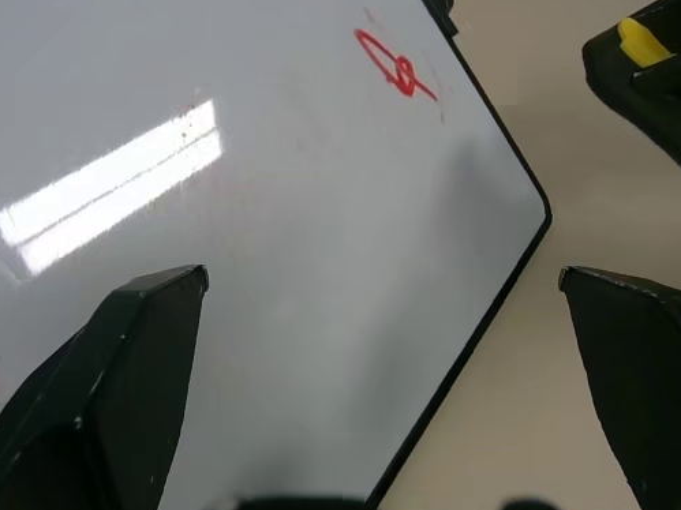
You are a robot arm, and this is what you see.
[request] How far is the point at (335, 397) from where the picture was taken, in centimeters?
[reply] The point at (335, 397) sits about 16.0 cm away.
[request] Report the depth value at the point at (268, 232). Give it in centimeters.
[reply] It's roughly 15.6 cm from the lens.
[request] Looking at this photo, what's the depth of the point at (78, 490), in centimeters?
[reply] About 6.2 cm.
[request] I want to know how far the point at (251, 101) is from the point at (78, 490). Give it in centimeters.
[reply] Estimated: 12.4 cm.
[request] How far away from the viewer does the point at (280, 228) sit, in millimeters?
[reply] It's roughly 159 mm from the lens.
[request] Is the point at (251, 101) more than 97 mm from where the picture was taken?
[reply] yes
